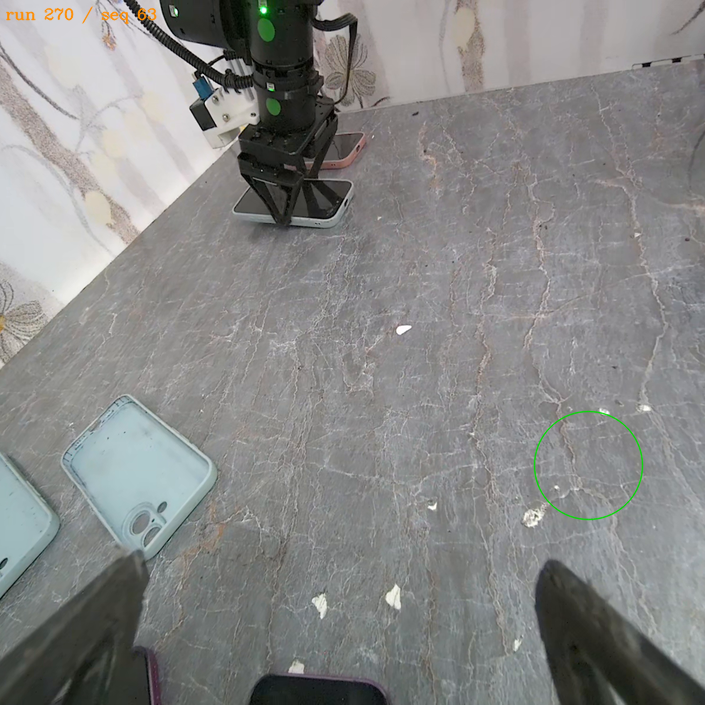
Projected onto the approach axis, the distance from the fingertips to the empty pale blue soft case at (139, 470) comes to 179 millimeters.
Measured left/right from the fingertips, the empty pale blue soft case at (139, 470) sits 156 millimeters left.
